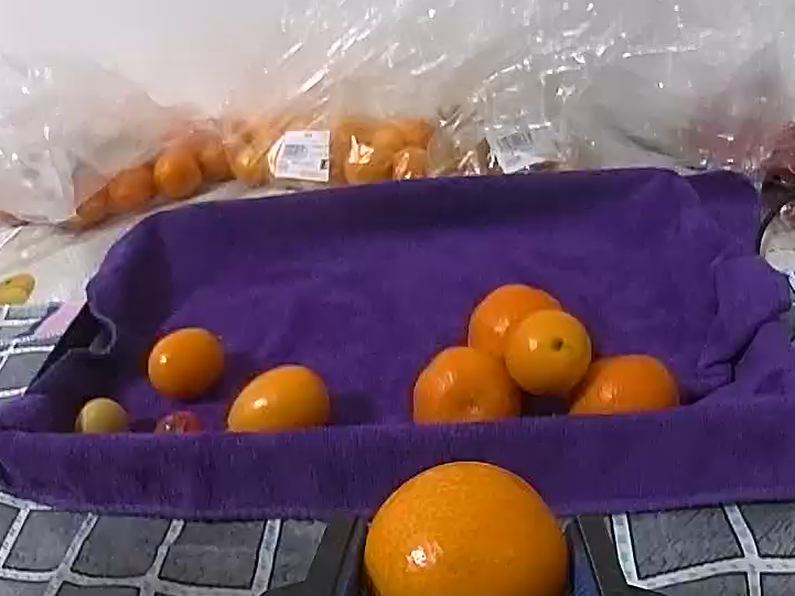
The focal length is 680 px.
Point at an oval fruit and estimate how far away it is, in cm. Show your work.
Pixel: (278, 400)
Edges: (232, 402), (329, 394)
Apparent size = √((329 − 232)² + (402 − 394)²) = 97 px
Physical size ≈ 3.9 cm
Depth = focal length × physical size ÷ apparent size = 680 × 3.9 ÷ 97 = 27.3 cm
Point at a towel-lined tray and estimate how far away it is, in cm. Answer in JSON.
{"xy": [278, 483], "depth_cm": 23.6}
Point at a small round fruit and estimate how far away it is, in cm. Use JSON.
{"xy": [101, 416], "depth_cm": 26.6}
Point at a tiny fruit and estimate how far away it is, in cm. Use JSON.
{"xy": [179, 424], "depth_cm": 25.5}
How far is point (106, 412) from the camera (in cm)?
26.8
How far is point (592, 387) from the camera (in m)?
0.240
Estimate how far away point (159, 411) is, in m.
0.293
